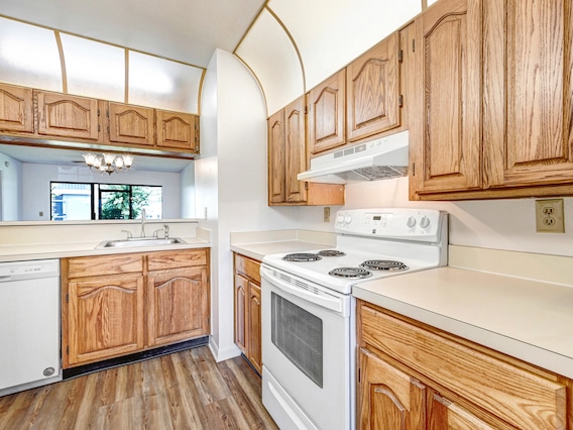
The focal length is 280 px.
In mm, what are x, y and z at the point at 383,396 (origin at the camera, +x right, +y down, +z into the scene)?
(341, 631, 966)

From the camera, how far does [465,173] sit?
3.36 feet

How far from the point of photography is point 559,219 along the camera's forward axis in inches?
39.6

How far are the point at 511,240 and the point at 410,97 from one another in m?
0.75

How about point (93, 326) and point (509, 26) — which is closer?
point (509, 26)

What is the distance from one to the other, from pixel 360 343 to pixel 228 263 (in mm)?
1518

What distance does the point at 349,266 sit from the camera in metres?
1.39

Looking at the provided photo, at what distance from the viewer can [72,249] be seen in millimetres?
2143

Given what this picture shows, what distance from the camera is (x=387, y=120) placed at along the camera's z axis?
1349 mm

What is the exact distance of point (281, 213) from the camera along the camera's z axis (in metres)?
2.64

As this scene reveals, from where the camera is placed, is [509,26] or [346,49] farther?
[346,49]

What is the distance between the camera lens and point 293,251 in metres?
1.94

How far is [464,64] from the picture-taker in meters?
1.02

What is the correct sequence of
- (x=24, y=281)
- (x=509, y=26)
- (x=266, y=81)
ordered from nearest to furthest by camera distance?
(x=509, y=26), (x=24, y=281), (x=266, y=81)

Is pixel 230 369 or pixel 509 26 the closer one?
pixel 509 26

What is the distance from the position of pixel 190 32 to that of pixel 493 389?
2.69 m

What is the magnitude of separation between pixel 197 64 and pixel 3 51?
1370 millimetres

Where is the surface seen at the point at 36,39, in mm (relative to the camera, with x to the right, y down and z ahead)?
(-1908, -1342, 2249)

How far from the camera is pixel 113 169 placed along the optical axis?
2857mm

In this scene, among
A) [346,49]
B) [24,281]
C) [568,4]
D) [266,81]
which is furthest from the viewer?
[266,81]

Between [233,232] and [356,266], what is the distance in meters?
1.28

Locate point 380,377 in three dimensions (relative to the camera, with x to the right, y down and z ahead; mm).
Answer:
(333, 568, 974)

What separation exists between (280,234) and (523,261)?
1800 millimetres
